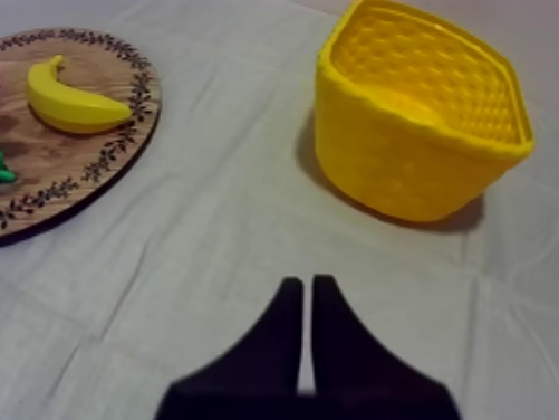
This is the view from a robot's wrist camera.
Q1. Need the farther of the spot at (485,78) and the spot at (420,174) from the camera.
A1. the spot at (485,78)

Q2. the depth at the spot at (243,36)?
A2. 49.9 centimetres

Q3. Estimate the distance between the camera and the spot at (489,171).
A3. 28.7 centimetres

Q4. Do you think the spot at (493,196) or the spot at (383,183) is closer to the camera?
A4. the spot at (383,183)

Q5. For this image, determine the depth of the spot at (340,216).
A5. 34.4 centimetres

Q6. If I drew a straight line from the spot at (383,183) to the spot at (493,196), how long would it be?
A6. 15.7 centimetres

